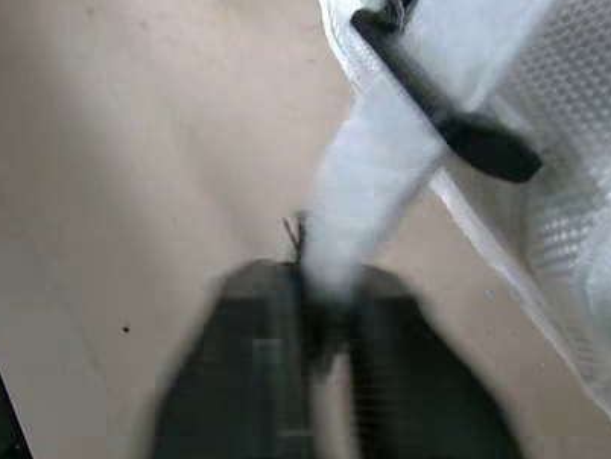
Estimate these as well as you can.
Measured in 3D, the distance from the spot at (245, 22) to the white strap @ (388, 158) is 0.12 meters.
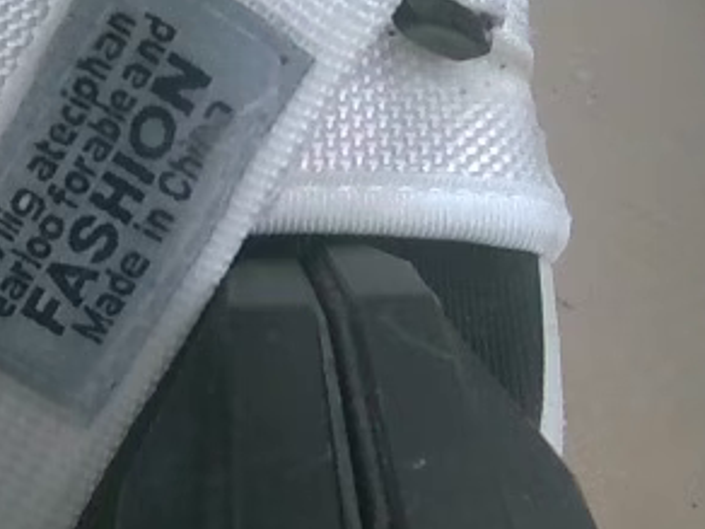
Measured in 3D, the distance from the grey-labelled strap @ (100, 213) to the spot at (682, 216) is 0.10 meters.
